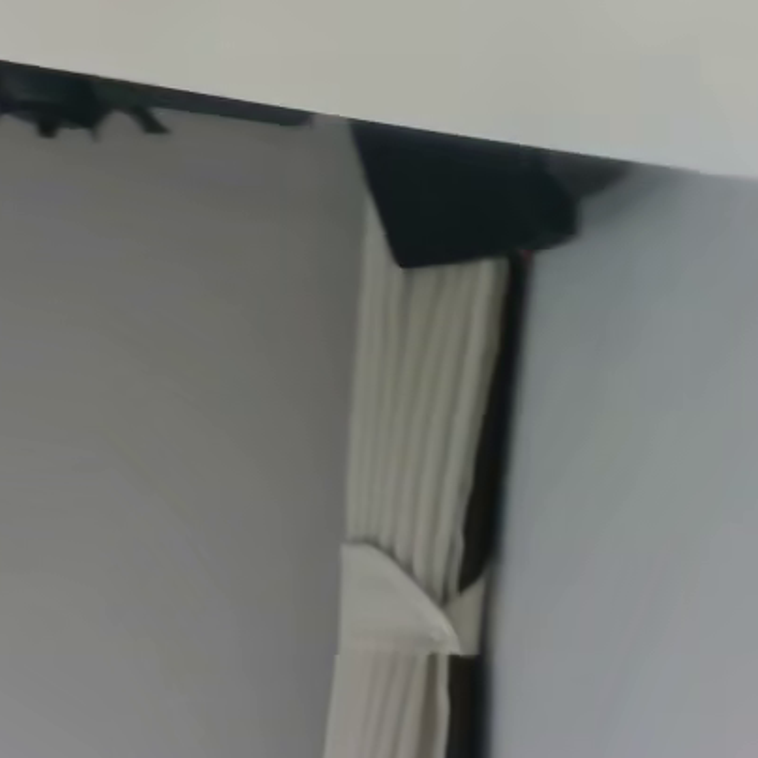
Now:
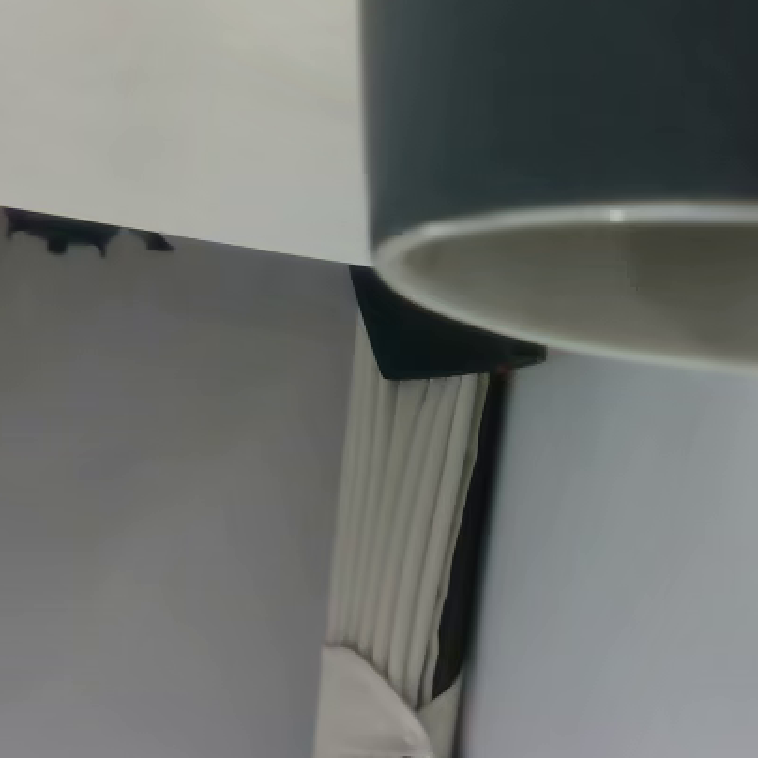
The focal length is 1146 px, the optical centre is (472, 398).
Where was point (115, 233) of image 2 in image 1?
[108, 111]
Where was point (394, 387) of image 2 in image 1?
[409, 278]
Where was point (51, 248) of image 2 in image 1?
[41, 131]
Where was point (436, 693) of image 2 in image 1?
[461, 588]
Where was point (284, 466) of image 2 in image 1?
[294, 361]
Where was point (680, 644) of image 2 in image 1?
[741, 533]
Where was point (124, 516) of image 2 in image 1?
[132, 416]
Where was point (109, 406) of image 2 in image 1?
[111, 301]
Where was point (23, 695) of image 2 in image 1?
[37, 598]
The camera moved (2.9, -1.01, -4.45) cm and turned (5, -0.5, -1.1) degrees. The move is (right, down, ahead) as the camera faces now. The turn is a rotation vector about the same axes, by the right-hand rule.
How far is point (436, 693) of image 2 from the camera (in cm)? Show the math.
Match in image 1: (461, 588)
Lens distortion: small
With the camera's turn undone = (461, 588) rotated by (-5, 0.5, 1.1) degrees = (466, 692)
Shift in x = 466 − 436 = 30 px
Pixels from centre = 466 − 472 = -6 px
Depth = (focal length × move right − pixels from centre × move ahead) / shift = (1146 × 2.9 − (-6) × (-4.45)) / 30 = (3323.4 − 26.7) / 30 = 3296.7 / 30 = 109.9 cm
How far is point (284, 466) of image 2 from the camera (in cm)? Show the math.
Match in image 1: (294, 361)
Lens distortion: small
With the camera's turn undone = (294, 361) rotated by (-5, 0.5, 1.1) degrees = (304, 458)
Shift in x = 304 − 284 = 20 px
Pixels from centre = 304 − 472 = -168 px
Depth = (focal length × move right − pixels from centre × move ahead) / shift = (1146 × 2.9 − (-168) × (-4.45)) / 20 = (3323.4 − 747.6) / 20 = 2575.8 / 20 = 128.8 cm
